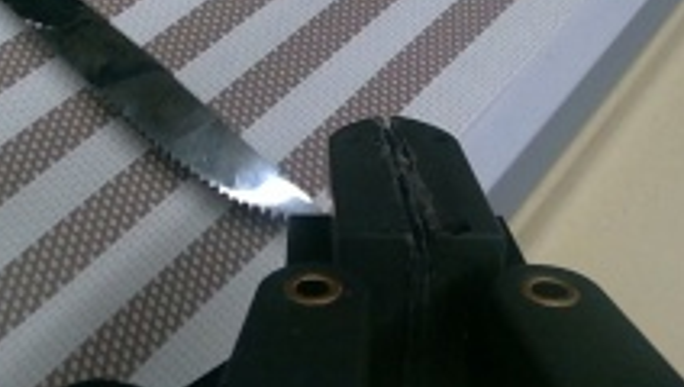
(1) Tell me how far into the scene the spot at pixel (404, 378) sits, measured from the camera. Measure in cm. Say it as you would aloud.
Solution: Eight centimetres
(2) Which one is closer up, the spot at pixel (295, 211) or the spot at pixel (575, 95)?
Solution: The spot at pixel (295, 211)
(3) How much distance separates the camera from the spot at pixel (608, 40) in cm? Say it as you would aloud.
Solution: Nineteen centimetres
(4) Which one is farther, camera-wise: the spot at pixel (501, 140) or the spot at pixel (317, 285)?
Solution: The spot at pixel (501, 140)
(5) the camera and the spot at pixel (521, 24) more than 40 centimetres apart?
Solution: No
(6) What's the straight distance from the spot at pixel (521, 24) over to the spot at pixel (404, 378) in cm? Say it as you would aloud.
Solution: Thirteen centimetres
